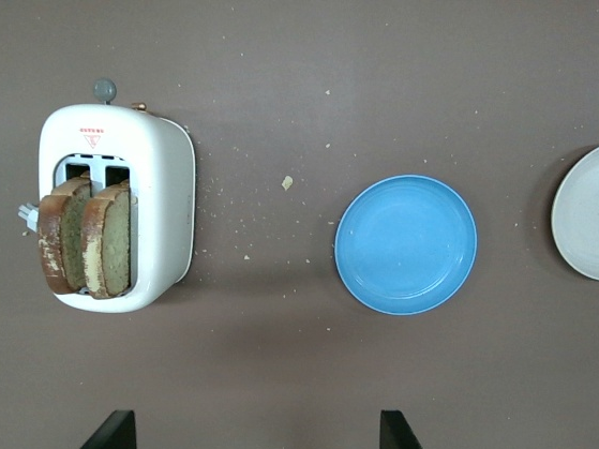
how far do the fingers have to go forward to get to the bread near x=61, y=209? 212 mm.
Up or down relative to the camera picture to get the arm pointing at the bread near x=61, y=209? Up.
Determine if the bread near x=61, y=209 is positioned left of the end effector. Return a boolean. True
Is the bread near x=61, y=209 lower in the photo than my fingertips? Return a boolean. False.
